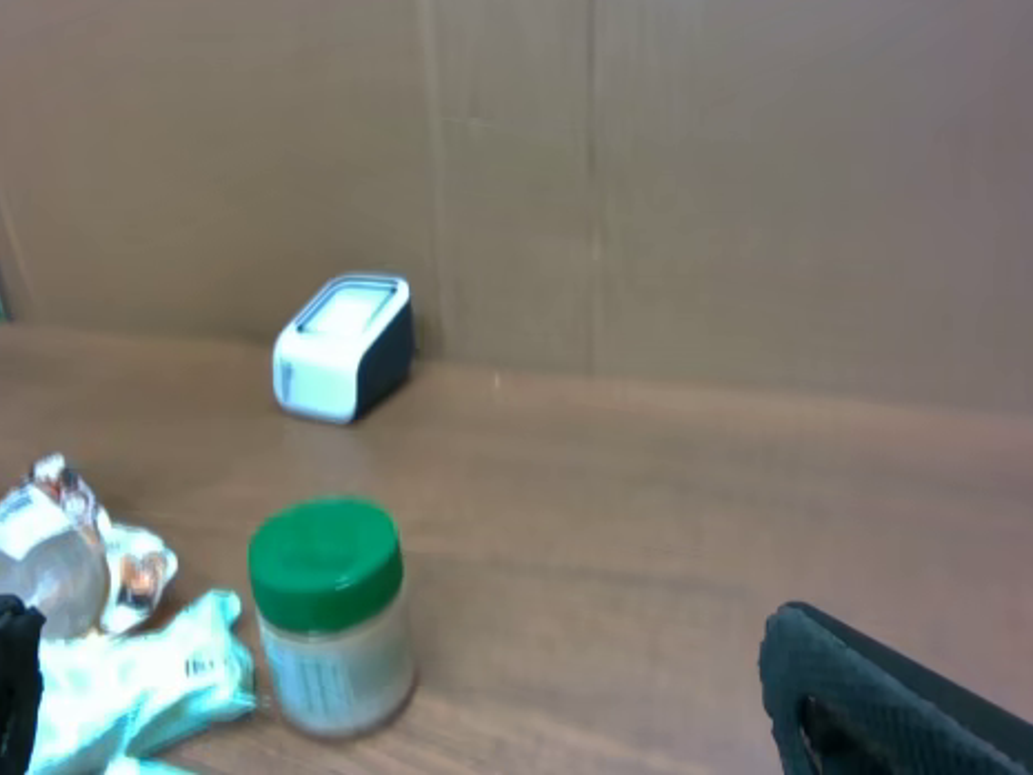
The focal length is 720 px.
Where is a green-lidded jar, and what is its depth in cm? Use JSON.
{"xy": [323, 556], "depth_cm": 30.1}
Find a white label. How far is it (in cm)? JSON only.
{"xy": [27, 520], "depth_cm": 41.0}
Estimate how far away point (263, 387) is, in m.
0.693
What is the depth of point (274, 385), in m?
0.628
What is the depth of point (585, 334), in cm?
64.0
